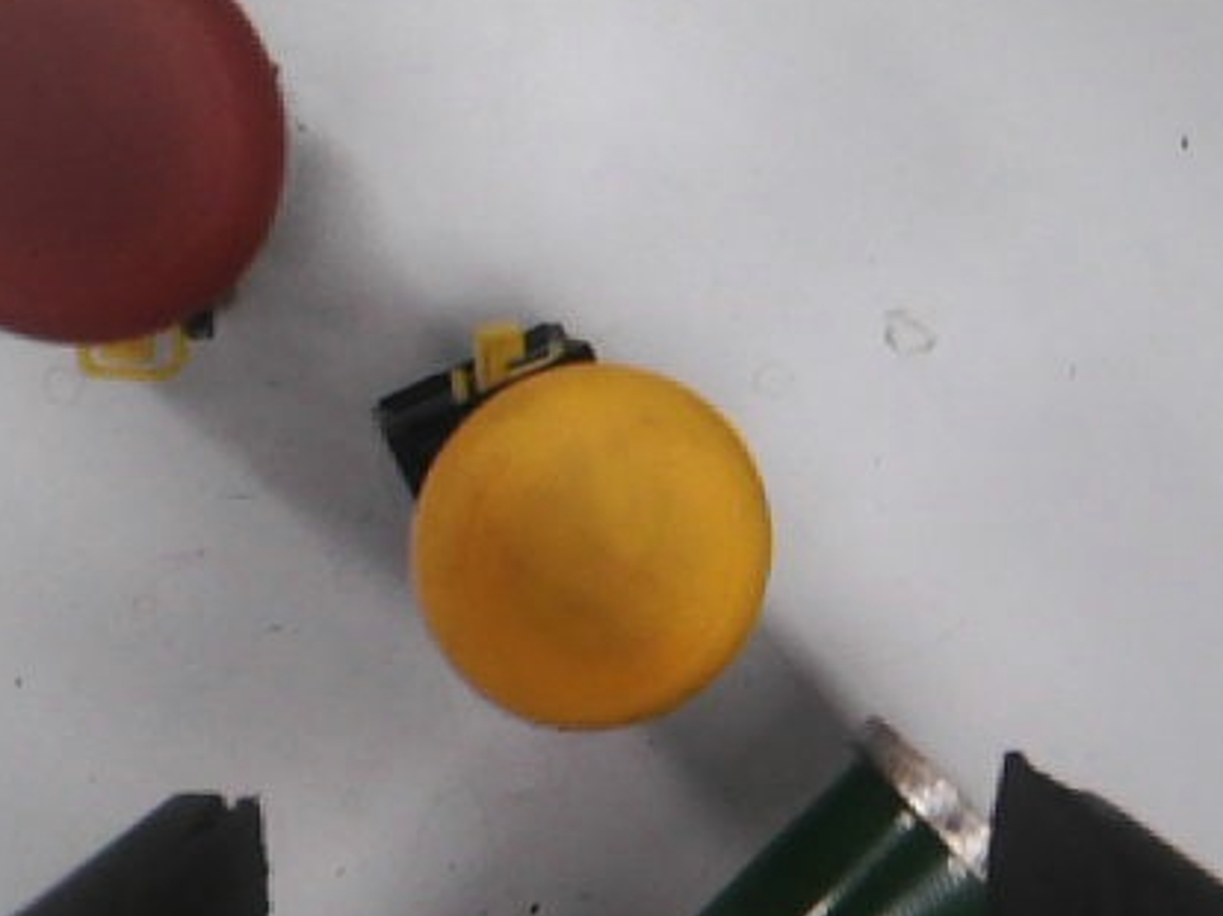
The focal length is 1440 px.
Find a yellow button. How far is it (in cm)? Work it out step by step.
Pixel: (592, 536)
Opposite edges: (592, 364), (592, 725)
Size in pixels = 725 - 364 = 361 px
Real size ~ 3.8 cm
Depth = focal length * real size / size in pixels = 1440 * 3.8 / 361 = 15.2 cm
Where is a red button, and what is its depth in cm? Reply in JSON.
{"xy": [54, 98], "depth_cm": 13.1}
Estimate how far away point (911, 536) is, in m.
0.240
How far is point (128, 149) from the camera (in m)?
0.133
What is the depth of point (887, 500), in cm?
23.8
